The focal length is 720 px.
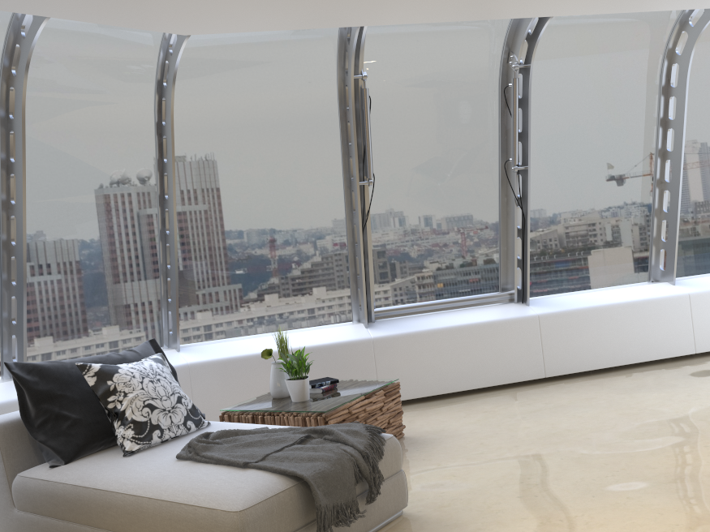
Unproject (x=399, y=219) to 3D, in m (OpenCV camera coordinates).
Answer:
(0.41, -0.42, 6.51)

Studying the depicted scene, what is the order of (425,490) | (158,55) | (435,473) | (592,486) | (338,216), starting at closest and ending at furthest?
1. (592,486)
2. (425,490)
3. (435,473)
4. (158,55)
5. (338,216)

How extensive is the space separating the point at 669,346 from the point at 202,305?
4318mm

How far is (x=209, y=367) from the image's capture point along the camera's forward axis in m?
5.95

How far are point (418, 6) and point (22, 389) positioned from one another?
328 centimetres

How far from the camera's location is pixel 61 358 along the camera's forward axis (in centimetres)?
576

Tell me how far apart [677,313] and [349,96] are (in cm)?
369

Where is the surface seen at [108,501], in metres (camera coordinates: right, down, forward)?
(-1.13, 1.08, 3.34)

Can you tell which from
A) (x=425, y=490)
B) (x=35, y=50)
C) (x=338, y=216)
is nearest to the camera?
(x=425, y=490)

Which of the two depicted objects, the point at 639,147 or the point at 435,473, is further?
the point at 639,147

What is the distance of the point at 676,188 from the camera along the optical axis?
22.0 feet

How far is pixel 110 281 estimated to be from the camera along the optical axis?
5.89 m

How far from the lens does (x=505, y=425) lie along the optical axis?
521 centimetres

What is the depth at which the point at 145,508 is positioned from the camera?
3178 mm

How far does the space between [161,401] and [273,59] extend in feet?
9.93

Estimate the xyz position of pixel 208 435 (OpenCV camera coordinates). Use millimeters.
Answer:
(-759, 875, 3760)

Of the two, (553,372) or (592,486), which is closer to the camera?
(592,486)

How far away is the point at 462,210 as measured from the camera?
21.7ft

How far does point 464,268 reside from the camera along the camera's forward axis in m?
6.77

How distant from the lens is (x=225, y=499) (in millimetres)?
2966

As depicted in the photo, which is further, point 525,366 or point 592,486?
point 525,366

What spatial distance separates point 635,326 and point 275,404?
143 inches

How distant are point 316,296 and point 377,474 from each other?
10.4ft
